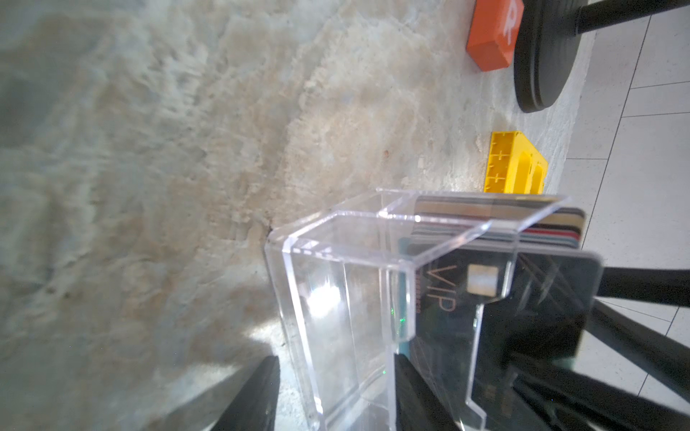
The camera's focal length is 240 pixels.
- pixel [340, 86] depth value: 90 mm
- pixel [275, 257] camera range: 85 mm
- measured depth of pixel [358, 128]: 100 mm
